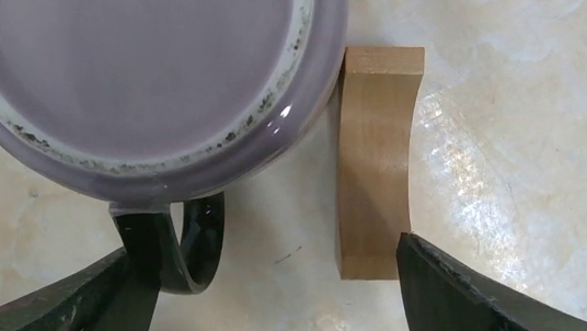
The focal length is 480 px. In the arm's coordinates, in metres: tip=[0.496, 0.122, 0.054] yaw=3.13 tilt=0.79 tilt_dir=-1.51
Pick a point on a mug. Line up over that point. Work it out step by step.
Mug: pixel (141, 30)
Spot straight below the gripper: (285, 225)
Gap right in the picture ≈ -0.020 m
Gap up in the picture ≈ 0.053 m
Picture right, in the arm's axes = (cos(yaw), sin(yaw)) = (cos(3.13), sin(3.13)) = (-1.000, 0.012)
Picture up, in the arm's axes = (-sin(yaw), cos(yaw)) = (-0.012, -1.000)
Move = gap right × picture right + gap up × picture up = -0.020 × (-1.000, 0.012) + 0.053 × (-0.012, -1.000) = (0.019, -0.053) m
Target = tip + move = (0.496, 0.122) + (0.019, -0.053) = (0.515, 0.069) m
Length of the move = √(0.019² + (-0.053)²) = 0.056 m
Lined up before the move (within 0.02 m)? 0.056 ≥ 0.02, so no
